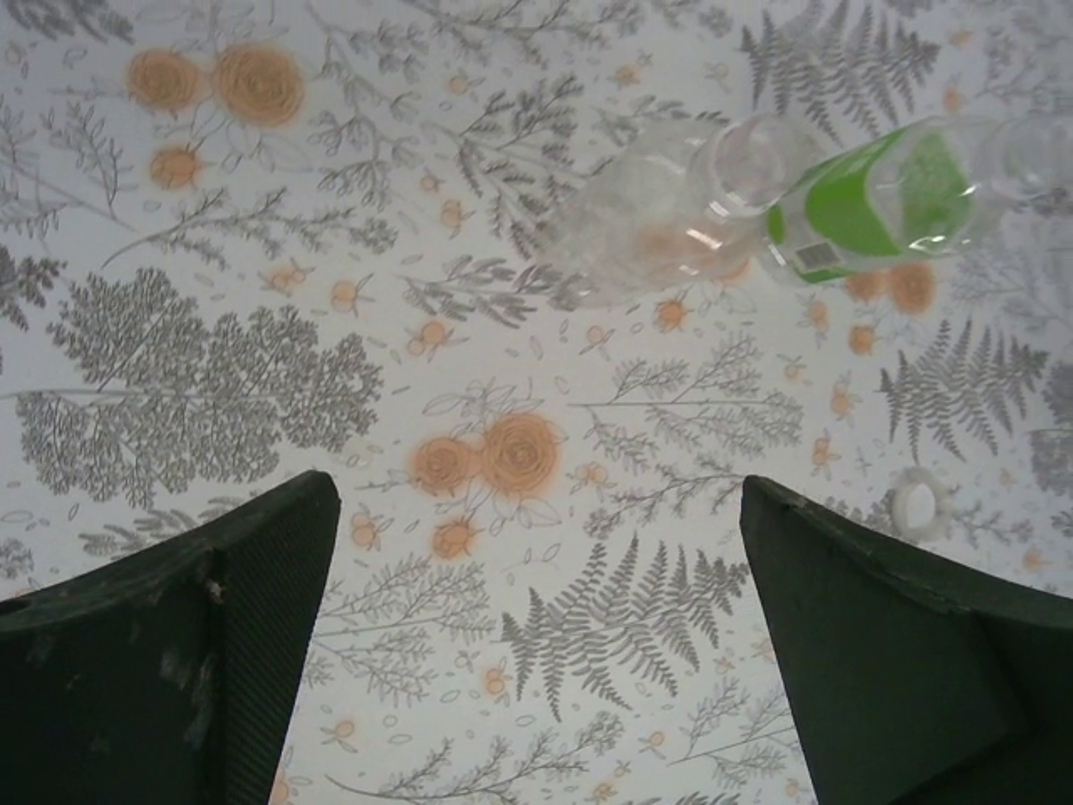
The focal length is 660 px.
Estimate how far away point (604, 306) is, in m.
0.37
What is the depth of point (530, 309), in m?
0.35
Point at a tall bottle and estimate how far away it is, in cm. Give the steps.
Pixel: (917, 193)
Edges: (904, 128), (930, 257)
Size in pixels = √((930 - 904)² + (257 - 128)²) = 132 px
Actual size ≈ 6.0 cm
Depth = focal length · actual size / size in pixels = 660 · 6.0 / 132 = 30.0 cm
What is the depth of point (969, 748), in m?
0.07
